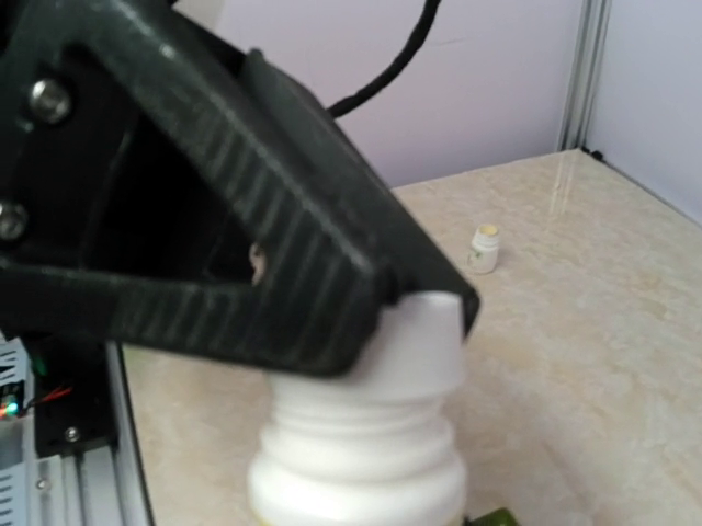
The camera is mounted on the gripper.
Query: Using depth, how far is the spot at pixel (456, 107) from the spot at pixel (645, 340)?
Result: 42.6 centimetres
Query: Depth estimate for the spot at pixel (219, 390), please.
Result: 46.8 centimetres
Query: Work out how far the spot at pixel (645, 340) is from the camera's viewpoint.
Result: 50.4 centimetres
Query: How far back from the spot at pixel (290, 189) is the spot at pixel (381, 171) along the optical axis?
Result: 71.9 centimetres
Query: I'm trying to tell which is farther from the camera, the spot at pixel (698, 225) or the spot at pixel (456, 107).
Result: the spot at pixel (456, 107)
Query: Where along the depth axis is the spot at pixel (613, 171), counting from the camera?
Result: 78.6 centimetres
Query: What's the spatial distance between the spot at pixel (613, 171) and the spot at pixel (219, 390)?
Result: 65.0 centimetres
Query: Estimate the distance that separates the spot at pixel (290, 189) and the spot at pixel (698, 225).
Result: 77.0 centimetres
